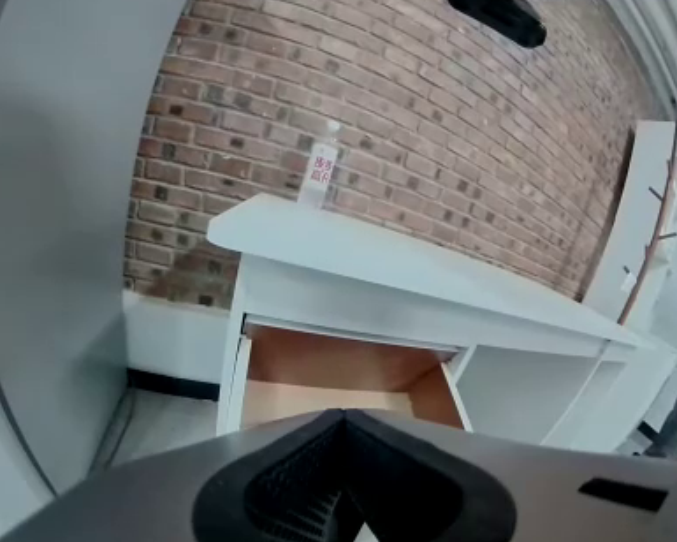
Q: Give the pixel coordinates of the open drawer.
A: (338, 379)
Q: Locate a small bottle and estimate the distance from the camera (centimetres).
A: (319, 168), 62.4 cm
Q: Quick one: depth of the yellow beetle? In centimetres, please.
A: no yellow beetle visible
